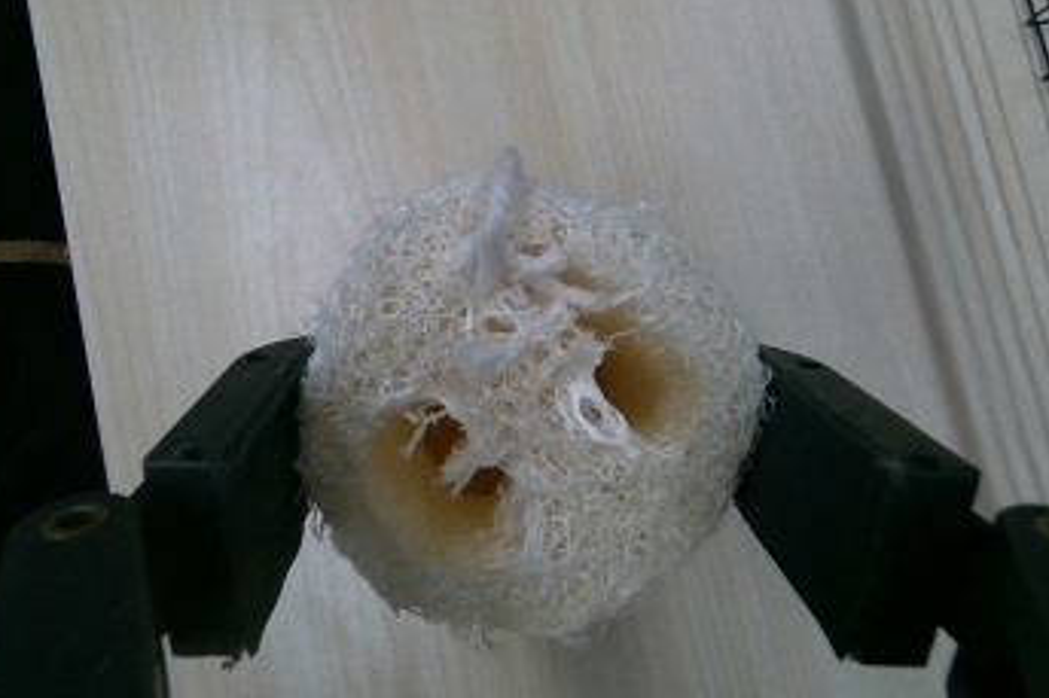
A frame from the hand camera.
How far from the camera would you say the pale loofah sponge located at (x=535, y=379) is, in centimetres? 7.1
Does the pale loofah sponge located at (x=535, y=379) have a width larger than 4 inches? Nope.
